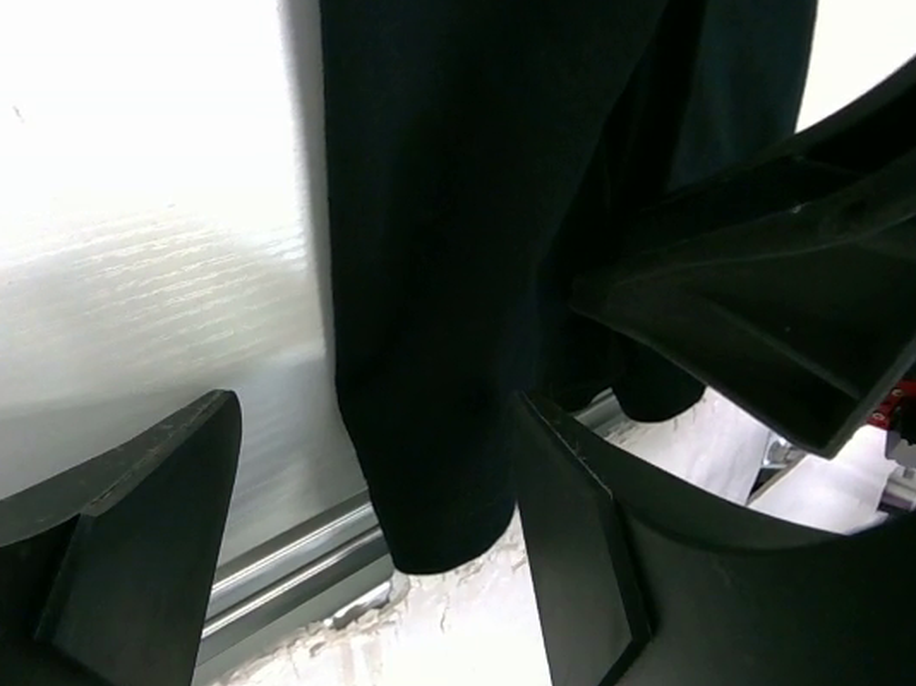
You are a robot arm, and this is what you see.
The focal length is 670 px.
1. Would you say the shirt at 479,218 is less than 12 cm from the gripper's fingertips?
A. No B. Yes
B.
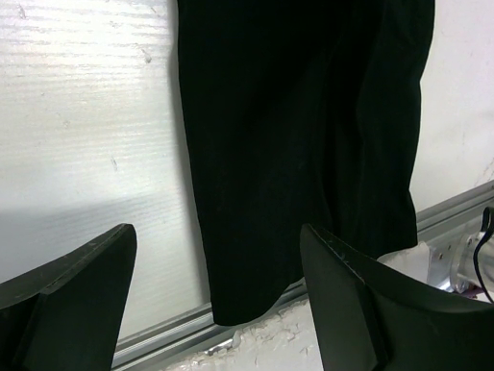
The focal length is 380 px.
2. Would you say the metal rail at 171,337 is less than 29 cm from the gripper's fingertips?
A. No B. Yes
B.
